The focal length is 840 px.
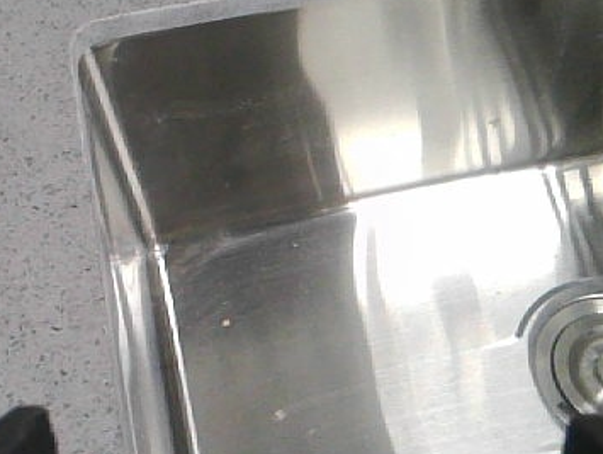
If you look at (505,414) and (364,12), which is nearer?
(364,12)

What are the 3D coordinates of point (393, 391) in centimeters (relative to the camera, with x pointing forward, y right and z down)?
(53.2, 5.7, 10.4)

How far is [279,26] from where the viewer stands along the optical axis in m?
0.45

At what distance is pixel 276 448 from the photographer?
0.51m

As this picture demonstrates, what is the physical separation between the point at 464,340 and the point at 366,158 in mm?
137

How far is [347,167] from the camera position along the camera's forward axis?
0.57 meters

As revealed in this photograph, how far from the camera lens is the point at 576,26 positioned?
20.40 inches

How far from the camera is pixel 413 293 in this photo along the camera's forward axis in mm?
569

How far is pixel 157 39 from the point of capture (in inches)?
17.34

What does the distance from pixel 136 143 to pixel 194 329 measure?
5.16 inches

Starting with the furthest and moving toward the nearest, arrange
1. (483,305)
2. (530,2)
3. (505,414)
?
1. (483,305)
2. (505,414)
3. (530,2)

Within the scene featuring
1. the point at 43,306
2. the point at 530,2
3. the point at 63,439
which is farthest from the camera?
the point at 530,2

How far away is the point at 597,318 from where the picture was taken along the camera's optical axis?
22.21 inches

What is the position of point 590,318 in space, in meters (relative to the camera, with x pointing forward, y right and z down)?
(0.563, 0.189, 0.060)

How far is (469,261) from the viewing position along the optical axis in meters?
0.58

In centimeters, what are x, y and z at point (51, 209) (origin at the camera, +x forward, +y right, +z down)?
(36.5, -11.0, -0.7)

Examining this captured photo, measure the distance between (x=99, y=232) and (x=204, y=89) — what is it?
0.474 feet

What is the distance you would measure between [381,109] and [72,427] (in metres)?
0.30

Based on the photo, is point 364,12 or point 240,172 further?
point 240,172

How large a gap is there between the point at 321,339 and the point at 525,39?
225mm

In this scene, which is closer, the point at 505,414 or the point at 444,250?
the point at 505,414

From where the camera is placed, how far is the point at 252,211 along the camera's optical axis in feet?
1.92

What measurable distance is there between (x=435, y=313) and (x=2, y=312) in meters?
0.31
